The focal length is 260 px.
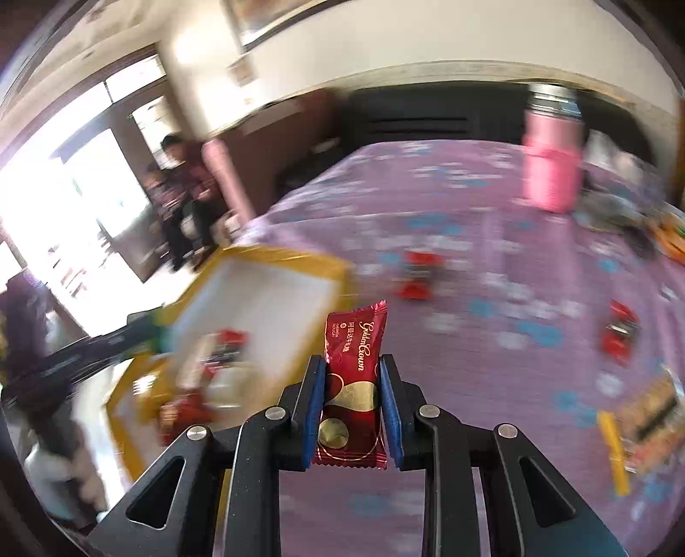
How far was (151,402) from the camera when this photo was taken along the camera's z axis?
0.219 m

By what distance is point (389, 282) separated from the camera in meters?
0.287

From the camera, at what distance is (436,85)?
3.329 feet

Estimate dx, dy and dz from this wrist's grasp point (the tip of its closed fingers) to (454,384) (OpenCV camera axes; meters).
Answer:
(0.084, 0.036, 0.065)

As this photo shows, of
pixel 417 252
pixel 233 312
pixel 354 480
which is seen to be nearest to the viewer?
pixel 354 480

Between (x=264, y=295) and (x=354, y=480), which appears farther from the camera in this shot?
(x=264, y=295)

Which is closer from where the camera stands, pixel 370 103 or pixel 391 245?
pixel 391 245

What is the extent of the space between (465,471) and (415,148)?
0.636 m

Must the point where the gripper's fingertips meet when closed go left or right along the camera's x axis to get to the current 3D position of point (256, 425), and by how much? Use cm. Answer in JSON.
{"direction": "left", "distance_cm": 3.0}

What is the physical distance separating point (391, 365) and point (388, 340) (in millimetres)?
130

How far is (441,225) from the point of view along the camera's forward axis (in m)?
0.312

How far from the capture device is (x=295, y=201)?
0.457m

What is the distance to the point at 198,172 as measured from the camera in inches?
56.51

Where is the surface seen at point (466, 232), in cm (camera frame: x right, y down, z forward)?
(14.5, -7.7, 29.5)

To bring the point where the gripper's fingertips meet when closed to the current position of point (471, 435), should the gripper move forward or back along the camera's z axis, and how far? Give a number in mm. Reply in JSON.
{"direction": "back", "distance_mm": 60}

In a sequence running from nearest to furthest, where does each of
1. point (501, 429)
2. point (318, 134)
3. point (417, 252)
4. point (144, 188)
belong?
1. point (501, 429)
2. point (417, 252)
3. point (318, 134)
4. point (144, 188)

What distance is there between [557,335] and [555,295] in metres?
0.047

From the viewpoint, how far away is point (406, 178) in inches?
17.53

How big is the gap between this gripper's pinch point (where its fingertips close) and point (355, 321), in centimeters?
2.3

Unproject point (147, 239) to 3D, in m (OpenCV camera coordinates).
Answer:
(-2.292, -0.628, 2.295)

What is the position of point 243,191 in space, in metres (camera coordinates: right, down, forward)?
(-0.551, -0.538, 1.221)

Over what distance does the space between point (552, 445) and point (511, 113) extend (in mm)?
1390

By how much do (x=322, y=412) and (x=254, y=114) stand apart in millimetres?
1460

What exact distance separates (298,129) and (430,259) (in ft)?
4.713

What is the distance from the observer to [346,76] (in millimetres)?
1349

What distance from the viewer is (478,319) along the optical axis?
0.225 metres

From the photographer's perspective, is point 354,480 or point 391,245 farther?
point 391,245
